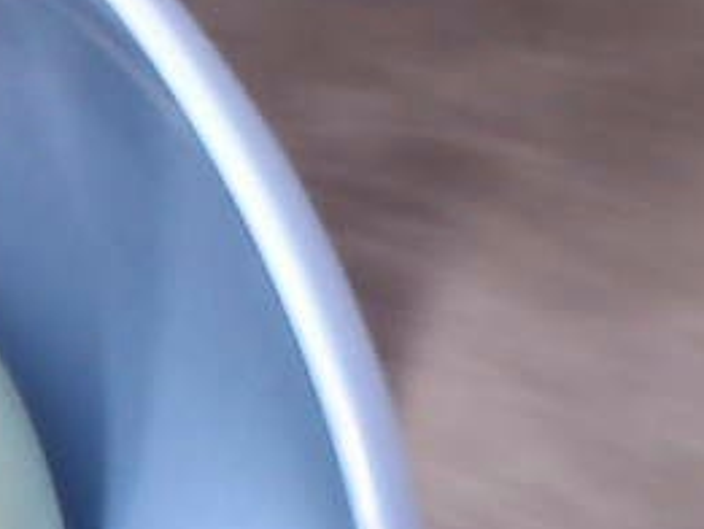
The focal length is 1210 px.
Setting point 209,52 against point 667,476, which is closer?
point 209,52

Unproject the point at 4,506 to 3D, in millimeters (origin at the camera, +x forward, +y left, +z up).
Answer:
(127, 36, -25)

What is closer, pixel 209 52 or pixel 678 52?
pixel 209 52

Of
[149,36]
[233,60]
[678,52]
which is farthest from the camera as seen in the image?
[233,60]

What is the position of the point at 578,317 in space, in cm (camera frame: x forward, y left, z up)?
(16.5, -3.1, -0.7)

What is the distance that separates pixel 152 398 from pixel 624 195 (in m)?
0.07

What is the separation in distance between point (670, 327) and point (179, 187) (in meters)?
0.07

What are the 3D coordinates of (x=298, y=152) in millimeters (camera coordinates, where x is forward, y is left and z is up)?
(183, 8, 16)

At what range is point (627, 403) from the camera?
0.16 m

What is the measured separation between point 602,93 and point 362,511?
7.8cm

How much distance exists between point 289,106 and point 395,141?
0.70 inches

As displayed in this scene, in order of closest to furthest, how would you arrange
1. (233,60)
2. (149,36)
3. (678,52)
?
(149,36) < (678,52) < (233,60)

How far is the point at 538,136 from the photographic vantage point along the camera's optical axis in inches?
6.56

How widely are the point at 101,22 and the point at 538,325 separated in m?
0.07

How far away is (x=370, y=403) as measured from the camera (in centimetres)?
10.7

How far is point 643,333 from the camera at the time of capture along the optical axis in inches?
6.35

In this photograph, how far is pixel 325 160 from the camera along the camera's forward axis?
0.18 metres

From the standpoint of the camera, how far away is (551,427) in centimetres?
16.7

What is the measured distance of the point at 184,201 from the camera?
13.9 centimetres

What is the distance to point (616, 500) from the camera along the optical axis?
16.4 cm

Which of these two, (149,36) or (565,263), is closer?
(149,36)

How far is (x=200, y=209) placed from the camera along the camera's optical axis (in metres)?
0.14
